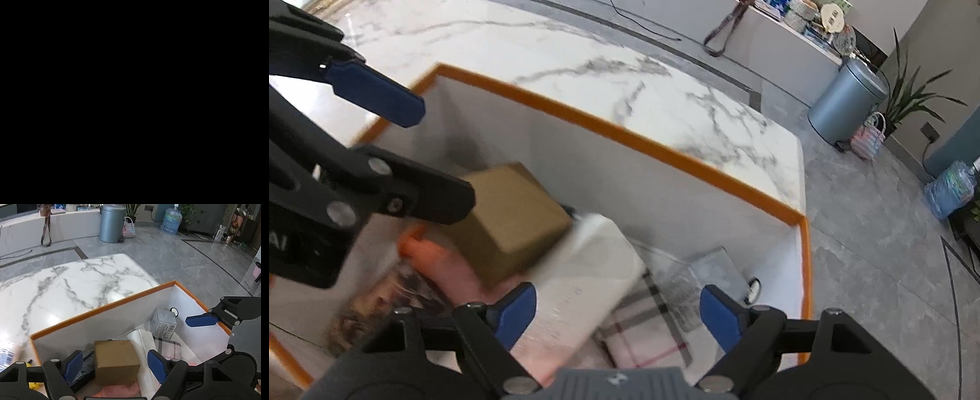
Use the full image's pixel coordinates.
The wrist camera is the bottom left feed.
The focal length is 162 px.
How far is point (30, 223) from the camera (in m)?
1.18
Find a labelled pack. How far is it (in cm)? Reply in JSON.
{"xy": [4, 358], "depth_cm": 24.1}
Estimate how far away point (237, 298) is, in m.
0.16
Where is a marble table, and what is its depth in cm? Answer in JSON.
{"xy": [50, 300], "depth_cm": 38.9}
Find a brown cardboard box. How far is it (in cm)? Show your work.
Location: (116, 363)
Edge pixels: (94, 363), (139, 362)
Size in pixels = √((139 - 94)² + (363 - 362)²) = 45 px
Real size ≈ 6.1 cm
Distance = focal length · real size / size in pixels = 162 · 6.1 / 45 = 22.0 cm
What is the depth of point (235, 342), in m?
0.12
